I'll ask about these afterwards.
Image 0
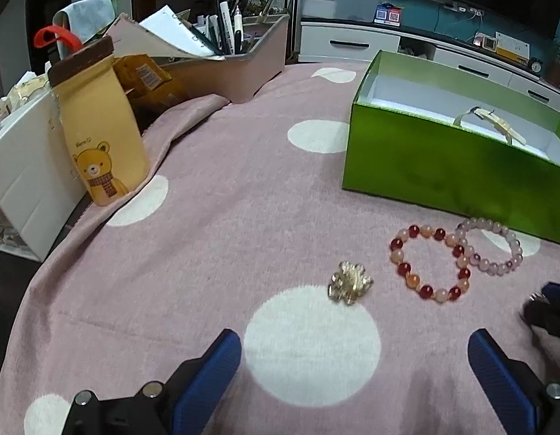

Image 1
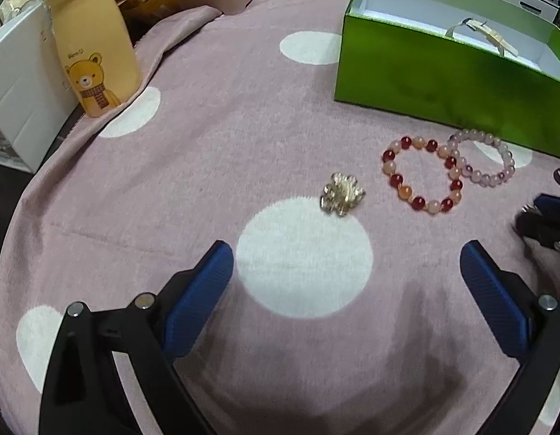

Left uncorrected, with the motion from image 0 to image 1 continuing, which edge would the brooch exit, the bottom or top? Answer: top
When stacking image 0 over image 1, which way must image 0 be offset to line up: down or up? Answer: up
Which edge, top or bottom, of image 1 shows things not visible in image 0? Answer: bottom
